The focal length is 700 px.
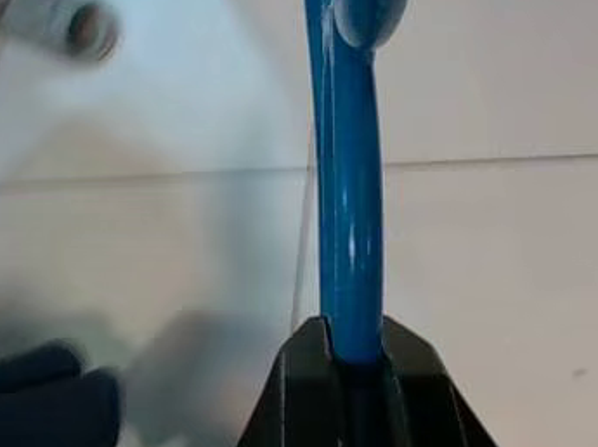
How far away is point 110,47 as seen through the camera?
3.372 ft

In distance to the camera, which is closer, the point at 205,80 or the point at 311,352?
the point at 311,352

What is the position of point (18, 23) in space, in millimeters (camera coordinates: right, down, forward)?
(-437, -310, 1096)

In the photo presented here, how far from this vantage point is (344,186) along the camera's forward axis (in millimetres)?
80

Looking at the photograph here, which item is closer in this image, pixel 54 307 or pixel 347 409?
pixel 347 409

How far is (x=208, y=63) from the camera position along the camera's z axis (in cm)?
94.1

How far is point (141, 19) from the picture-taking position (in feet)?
3.347

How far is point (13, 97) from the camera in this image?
42.77 inches

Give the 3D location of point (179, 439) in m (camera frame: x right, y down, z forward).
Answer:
(-0.140, 0.254, 0.814)

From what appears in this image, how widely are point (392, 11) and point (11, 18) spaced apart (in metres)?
1.169

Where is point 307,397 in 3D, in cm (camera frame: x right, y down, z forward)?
(0.1, 1.9, 7.8)

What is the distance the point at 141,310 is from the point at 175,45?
37.1cm

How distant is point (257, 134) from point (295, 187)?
0.093 m

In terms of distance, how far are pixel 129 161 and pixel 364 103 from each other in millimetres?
896

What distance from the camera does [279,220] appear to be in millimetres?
834

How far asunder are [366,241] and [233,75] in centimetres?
86.6

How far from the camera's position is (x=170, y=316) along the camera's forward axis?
0.852 meters

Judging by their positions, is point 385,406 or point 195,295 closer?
point 385,406

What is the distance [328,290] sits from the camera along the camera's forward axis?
8.3 cm

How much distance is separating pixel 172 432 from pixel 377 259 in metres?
0.791

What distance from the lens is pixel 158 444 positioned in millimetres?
822
